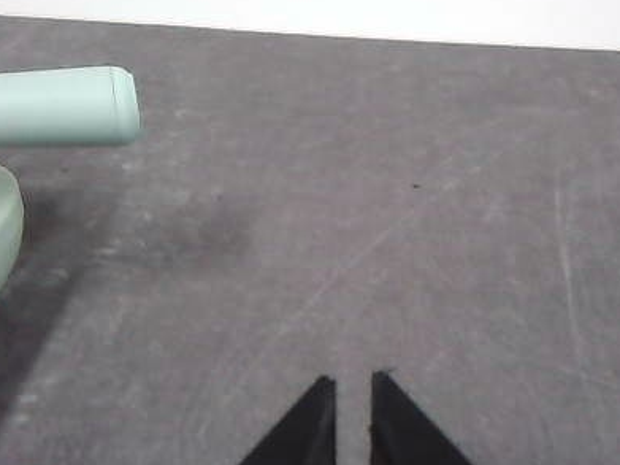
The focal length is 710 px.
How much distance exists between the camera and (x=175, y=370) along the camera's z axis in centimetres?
31.9

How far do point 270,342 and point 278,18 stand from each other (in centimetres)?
44.2

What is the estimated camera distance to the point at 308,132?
1.715 feet

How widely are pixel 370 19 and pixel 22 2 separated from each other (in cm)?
33.2

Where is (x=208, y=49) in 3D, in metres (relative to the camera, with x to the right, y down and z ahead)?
(-0.092, -0.166, 0.657)

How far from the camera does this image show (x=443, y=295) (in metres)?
0.37

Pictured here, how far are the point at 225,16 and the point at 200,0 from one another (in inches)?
1.07

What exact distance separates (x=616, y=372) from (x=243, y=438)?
17.3 cm

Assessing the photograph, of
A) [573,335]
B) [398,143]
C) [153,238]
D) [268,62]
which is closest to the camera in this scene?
[573,335]

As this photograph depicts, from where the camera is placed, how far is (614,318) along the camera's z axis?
1.175 ft

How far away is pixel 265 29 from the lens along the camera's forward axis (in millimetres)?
701

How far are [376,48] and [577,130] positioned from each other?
222 millimetres

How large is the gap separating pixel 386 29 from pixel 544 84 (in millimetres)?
166

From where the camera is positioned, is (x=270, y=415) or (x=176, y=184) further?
(x=176, y=184)

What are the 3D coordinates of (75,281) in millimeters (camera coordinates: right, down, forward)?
(-118, 25, 369)

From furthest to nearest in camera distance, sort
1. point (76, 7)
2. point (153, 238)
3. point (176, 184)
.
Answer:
point (76, 7), point (176, 184), point (153, 238)

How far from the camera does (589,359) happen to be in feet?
1.09

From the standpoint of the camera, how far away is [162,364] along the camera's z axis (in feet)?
1.06

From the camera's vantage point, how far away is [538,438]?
0.959ft

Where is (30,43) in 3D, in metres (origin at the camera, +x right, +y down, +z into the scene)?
(-0.245, -0.167, 0.648)

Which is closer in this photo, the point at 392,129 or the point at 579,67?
the point at 392,129

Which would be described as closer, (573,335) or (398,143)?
(573,335)

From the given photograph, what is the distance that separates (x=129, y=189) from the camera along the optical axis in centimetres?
44.6
